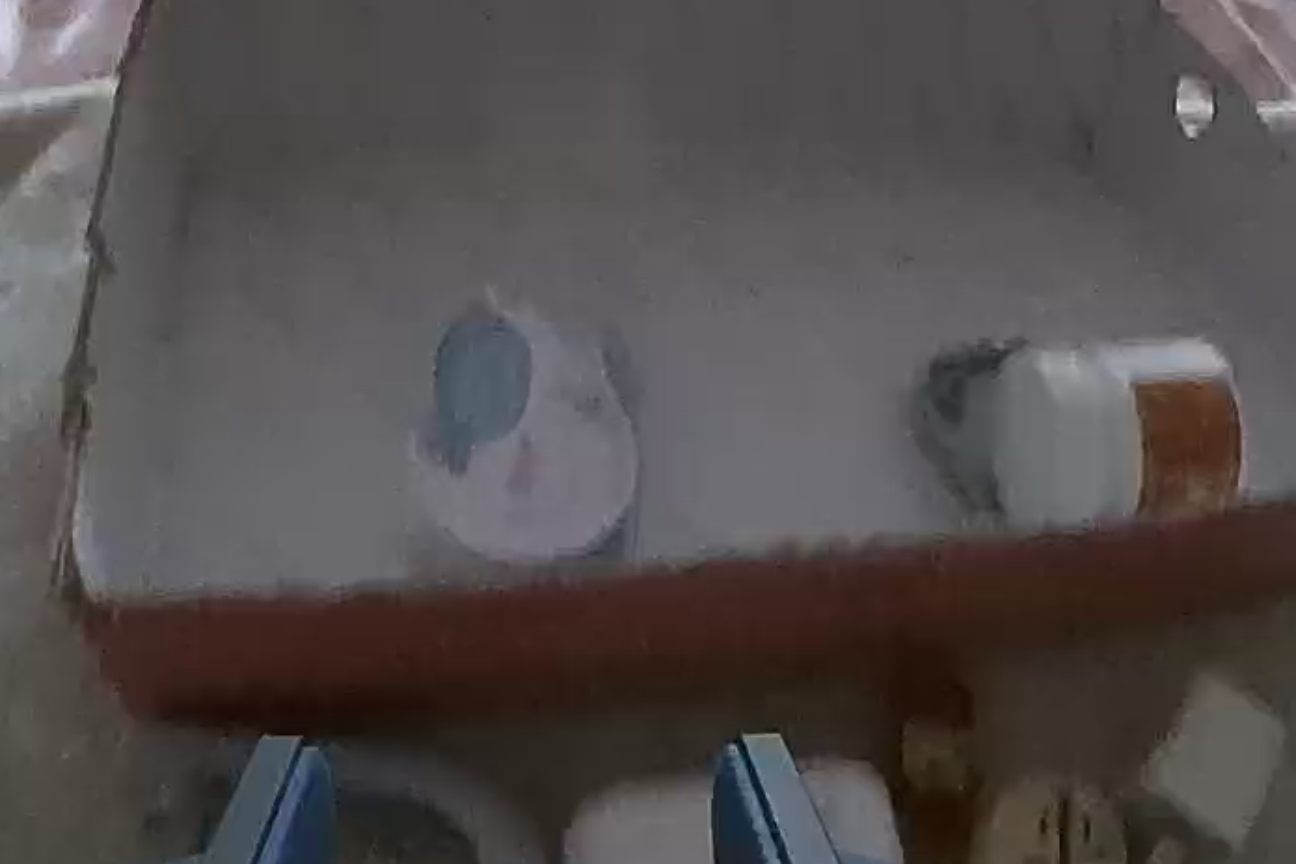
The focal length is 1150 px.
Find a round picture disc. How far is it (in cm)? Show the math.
Location: (529, 432)
Edge pixels: (419, 431), (634, 431)
Size in pixels = 634 - 419 = 215 px
Actual size ~ 4.1 cm
Distance = focal length * actual size / size in pixels = 1150 * 4.1 / 215 = 21.9 cm
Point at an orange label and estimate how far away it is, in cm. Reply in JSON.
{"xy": [1188, 444], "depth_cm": 18.9}
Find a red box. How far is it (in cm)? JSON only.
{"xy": [715, 619], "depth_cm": 17.5}
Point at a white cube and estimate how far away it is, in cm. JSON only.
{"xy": [1218, 758], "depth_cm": 17.6}
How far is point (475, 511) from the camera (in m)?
0.20
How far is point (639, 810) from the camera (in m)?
0.17
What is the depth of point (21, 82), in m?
0.33
